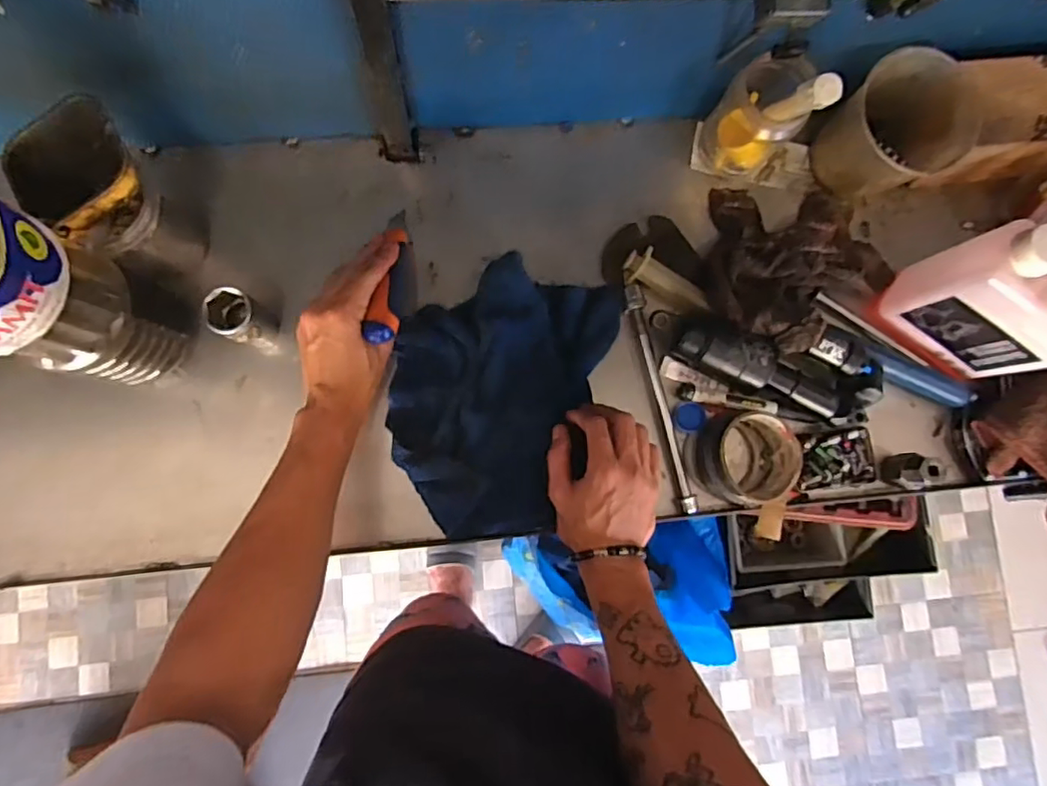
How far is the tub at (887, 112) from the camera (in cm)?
58.2
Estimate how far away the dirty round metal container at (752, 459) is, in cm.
57.9
